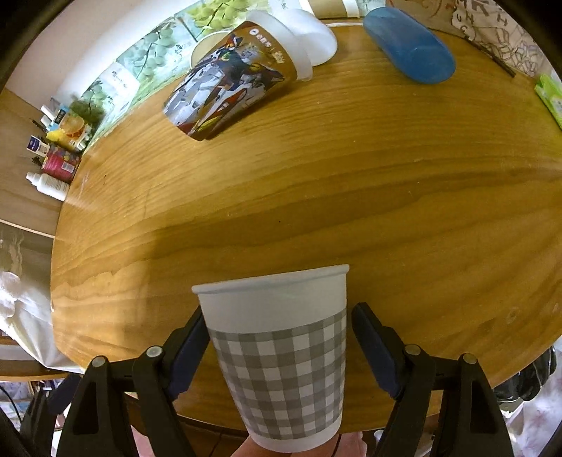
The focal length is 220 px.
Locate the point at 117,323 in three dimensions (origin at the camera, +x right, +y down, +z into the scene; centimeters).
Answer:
(-17.7, 7.9, 16.9)

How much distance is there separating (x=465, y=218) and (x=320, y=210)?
106 mm

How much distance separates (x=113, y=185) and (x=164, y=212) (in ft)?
0.444

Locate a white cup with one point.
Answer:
(313, 35)

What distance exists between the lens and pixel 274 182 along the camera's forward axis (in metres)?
0.148

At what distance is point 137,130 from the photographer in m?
0.226

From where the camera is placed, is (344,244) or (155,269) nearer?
(344,244)

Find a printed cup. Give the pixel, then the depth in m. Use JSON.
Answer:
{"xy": [228, 77], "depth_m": 0.116}

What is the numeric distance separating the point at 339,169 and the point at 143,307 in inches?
7.81

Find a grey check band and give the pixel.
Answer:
(281, 355)

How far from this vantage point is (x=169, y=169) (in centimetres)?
18.2

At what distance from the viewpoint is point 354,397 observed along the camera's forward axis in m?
0.109

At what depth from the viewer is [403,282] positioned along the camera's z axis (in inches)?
4.55

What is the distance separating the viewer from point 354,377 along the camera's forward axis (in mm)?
112

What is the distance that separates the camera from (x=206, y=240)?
0.506 ft

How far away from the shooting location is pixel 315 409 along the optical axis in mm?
71

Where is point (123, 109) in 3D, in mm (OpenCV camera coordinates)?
(-325, -281, 276)

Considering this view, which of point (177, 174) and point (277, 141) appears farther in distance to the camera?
point (177, 174)

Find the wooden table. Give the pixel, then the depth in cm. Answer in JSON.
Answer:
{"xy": [351, 197], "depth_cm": 13.3}

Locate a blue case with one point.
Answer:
(407, 46)

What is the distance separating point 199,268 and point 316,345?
0.111 meters
